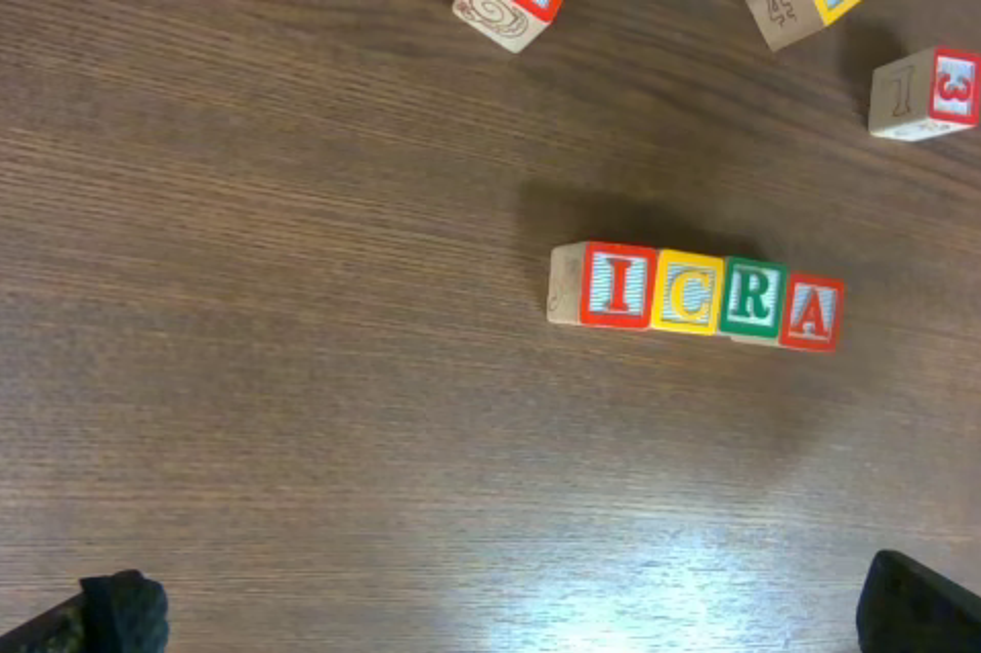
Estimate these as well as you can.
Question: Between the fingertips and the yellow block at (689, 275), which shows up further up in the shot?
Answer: the yellow block at (689, 275)

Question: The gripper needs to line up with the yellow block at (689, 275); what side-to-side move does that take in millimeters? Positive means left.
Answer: -75

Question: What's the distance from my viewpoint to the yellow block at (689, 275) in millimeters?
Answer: 252

